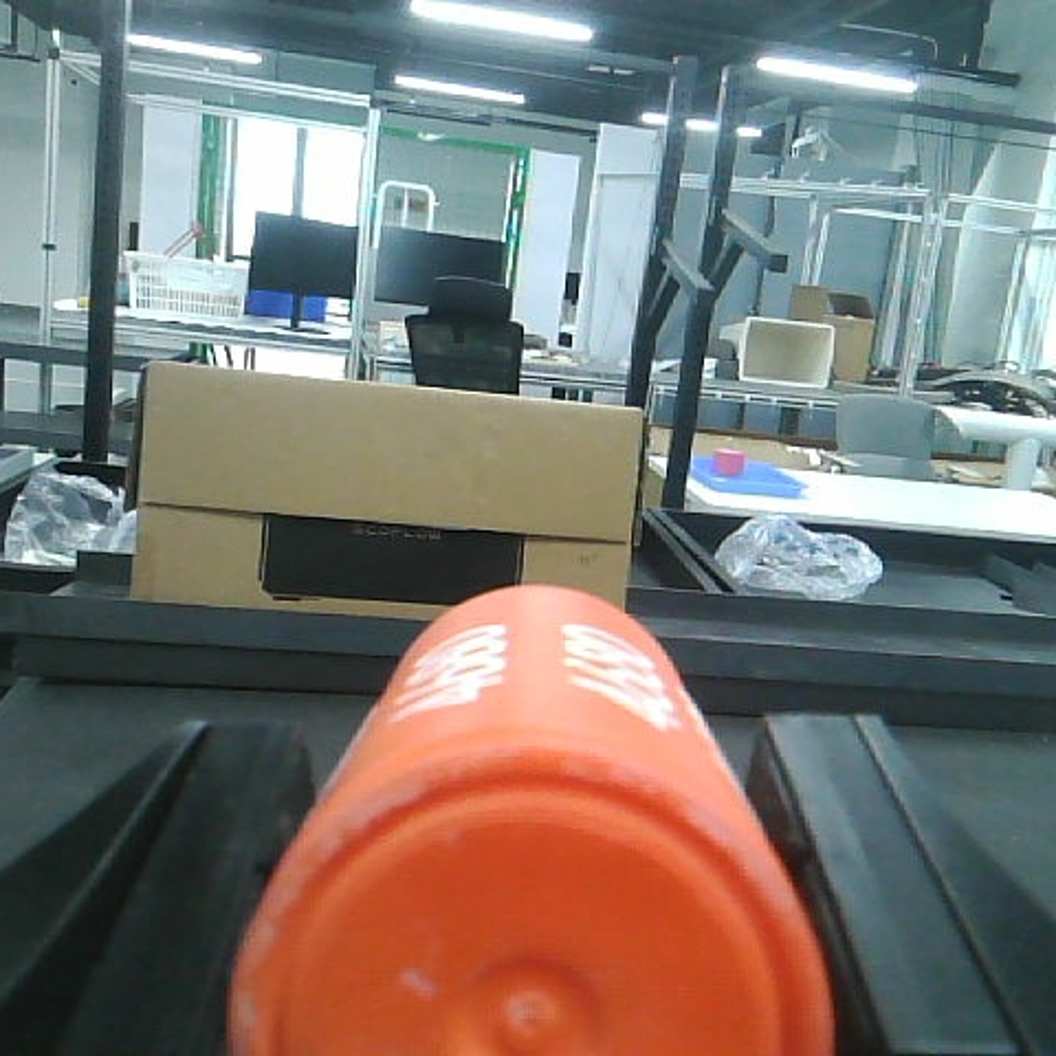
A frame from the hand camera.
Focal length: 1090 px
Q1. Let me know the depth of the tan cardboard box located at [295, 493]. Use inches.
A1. 37.8 in

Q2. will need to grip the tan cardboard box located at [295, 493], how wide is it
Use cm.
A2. 20.8 cm

